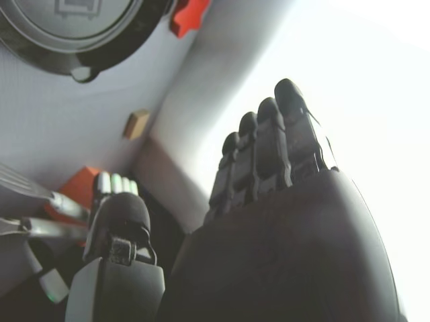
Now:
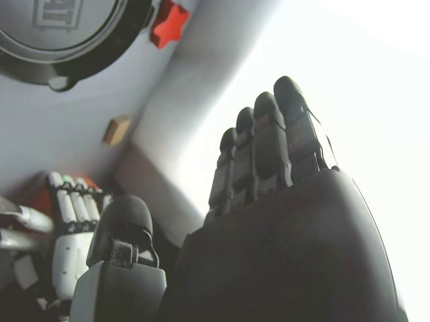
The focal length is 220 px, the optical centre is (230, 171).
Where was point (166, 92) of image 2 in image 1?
[185, 85]
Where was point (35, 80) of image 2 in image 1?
[59, 70]
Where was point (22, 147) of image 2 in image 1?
[46, 141]
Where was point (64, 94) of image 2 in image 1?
[87, 86]
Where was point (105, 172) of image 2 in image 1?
[124, 167]
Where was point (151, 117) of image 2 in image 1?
[169, 111]
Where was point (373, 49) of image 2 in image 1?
[406, 31]
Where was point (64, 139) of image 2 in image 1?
[86, 133]
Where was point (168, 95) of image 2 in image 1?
[186, 88]
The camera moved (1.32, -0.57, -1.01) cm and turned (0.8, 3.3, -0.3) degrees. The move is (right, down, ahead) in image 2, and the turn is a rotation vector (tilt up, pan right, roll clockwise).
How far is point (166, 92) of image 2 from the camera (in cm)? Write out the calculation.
In image 1: (185, 85)
Lens distortion: small
Corrected for the turn = (185, 85) rotated by (-0.8, -3.3, 0.3) degrees = (172, 87)
Parallax in x = 172 - 166 = 6 px, too small to triangulate
Estimated depth ~ 40.5 cm
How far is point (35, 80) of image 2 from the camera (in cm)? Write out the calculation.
In image 1: (59, 70)
Lens distortion: small
Corrected for the turn = (59, 70) rotated by (-0.8, -3.3, 0.3) degrees = (39, 68)
Parallax in y = 68 - 80 = -12 px
Pixels from centre = 68 - 171 = -103 px
Depth = (focal length * move down - pixels from centre * move ahead) / parallax = (220 * (-0.57) - (-103) * (-1.01)) / (-12) = (-125.4 - 104.03) / (-12) = -229.43 / (-12) = 19.1 cm
